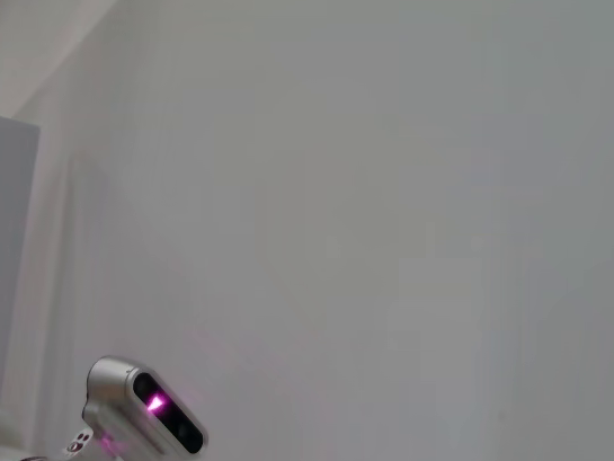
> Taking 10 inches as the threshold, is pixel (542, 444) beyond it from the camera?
yes
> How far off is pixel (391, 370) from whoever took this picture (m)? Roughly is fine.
about 0.69 meters
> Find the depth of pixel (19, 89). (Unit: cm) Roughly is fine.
about 218 centimeters
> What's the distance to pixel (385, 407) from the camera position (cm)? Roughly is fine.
about 69 centimeters
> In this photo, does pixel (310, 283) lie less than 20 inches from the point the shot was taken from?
no
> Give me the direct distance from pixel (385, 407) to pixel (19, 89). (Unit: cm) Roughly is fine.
about 189 centimeters
